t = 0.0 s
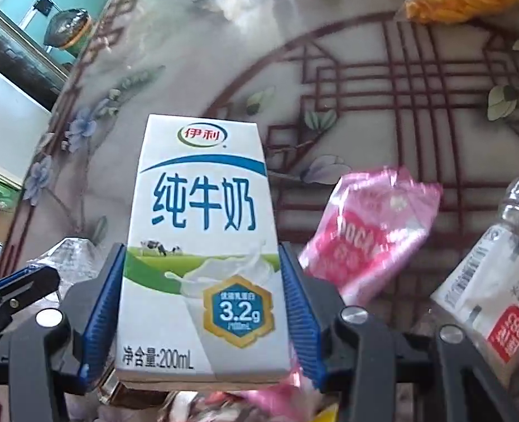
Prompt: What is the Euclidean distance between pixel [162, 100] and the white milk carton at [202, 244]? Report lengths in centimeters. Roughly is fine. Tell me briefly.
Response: About 27 centimeters apart.

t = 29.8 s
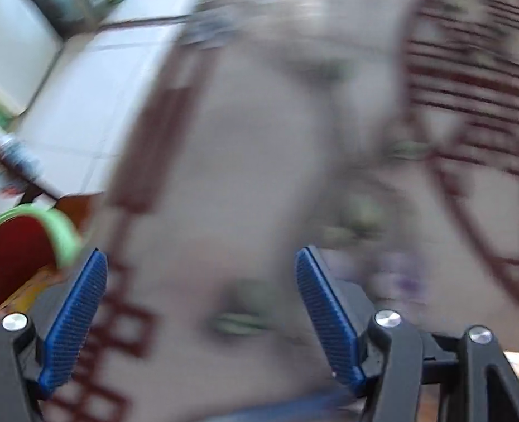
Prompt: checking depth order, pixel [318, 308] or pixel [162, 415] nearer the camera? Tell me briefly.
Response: Pixel [318, 308], by the look of it.

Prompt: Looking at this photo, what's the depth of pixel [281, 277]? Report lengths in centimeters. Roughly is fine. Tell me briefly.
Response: Somewhere near 23 centimeters.

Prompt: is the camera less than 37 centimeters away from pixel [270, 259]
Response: Yes

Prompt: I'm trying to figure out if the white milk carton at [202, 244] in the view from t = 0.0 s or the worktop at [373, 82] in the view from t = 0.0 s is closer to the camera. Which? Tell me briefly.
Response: The white milk carton is closer.

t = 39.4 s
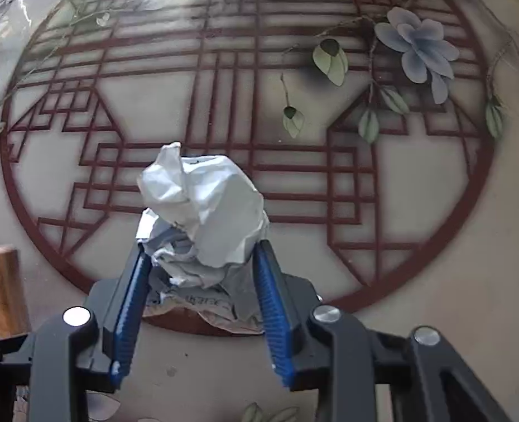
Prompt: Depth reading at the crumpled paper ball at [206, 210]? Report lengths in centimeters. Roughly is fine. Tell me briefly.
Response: Around 11 centimeters.

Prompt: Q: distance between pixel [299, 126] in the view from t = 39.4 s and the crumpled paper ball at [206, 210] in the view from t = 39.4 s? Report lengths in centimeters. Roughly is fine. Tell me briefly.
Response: About 13 centimeters.

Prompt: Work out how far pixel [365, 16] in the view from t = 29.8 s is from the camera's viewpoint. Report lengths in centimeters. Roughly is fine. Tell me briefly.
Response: 30 centimeters.

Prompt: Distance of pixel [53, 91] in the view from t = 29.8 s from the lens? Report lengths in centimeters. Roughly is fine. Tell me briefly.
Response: Maybe 138 centimeters.

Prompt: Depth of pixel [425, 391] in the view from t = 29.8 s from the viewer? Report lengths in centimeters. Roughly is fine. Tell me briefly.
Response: It's 19 centimeters away.

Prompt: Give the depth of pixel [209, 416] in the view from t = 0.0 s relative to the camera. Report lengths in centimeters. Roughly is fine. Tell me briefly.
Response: It's 15 centimeters away.

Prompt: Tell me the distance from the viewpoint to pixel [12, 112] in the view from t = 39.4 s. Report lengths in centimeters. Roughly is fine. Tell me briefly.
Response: Approximately 24 centimeters.

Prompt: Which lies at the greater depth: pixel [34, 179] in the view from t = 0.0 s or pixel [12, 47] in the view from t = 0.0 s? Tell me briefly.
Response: Pixel [12, 47] in the view from t = 0.0 s is farther.

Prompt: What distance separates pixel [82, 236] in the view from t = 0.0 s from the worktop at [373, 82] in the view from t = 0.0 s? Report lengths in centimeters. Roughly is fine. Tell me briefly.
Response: They're about 30 centimeters apart.

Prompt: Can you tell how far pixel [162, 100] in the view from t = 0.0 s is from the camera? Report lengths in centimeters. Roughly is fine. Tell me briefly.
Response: Depth: 33 centimeters.

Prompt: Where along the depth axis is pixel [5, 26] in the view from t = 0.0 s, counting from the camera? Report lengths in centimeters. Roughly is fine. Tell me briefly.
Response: Pixel [5, 26] in the view from t = 0.0 s sits about 112 centimeters away.

